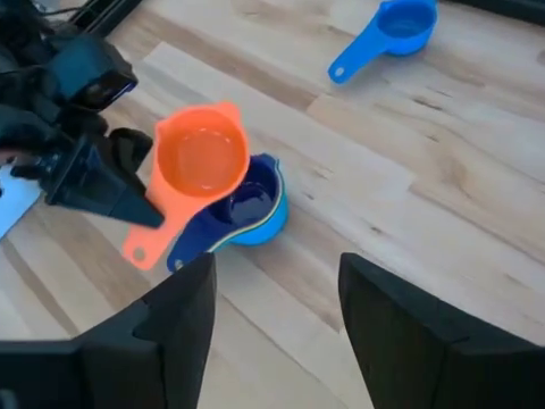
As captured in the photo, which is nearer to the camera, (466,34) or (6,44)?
(6,44)

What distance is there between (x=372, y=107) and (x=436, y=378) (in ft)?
1.346

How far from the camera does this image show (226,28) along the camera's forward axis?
0.543m

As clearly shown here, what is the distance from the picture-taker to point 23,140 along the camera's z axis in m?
0.213

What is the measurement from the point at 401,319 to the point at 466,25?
19.69 inches

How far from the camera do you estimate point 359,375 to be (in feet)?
1.066

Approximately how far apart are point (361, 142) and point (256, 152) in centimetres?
12.1

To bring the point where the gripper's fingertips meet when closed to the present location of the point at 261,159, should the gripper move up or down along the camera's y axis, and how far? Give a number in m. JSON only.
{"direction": "up", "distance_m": 0.062}

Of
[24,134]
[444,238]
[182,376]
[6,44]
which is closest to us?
[182,376]

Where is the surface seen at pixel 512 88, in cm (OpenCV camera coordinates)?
(25.6, -12.5, 41.3)

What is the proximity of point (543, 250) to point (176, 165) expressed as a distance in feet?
1.071

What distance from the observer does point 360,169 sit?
0.406 meters

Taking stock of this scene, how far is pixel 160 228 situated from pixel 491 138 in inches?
13.48

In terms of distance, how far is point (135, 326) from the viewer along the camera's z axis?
0.062 m

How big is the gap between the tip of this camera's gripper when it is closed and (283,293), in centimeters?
26.6

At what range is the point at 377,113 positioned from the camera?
433 mm

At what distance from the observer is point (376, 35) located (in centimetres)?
43.3

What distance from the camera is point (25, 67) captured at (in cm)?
24.0

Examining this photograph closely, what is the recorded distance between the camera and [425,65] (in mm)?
448

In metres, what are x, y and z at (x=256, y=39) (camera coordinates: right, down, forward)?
(-0.024, -0.234, 0.522)

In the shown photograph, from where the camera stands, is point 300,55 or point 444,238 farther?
point 300,55

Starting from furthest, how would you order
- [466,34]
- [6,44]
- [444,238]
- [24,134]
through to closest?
[466,34] > [444,238] > [6,44] > [24,134]

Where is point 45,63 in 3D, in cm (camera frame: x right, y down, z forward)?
(-16.1, -10.0, 24.8)

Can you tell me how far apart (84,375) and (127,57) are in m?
0.618

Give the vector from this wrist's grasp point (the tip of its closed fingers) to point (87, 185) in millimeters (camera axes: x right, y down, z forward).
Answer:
(-130, -32, 136)

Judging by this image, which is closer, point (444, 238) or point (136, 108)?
point (444, 238)

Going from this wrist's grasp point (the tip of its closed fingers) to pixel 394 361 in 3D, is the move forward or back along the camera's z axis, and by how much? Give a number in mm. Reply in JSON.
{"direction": "back", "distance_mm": 34}
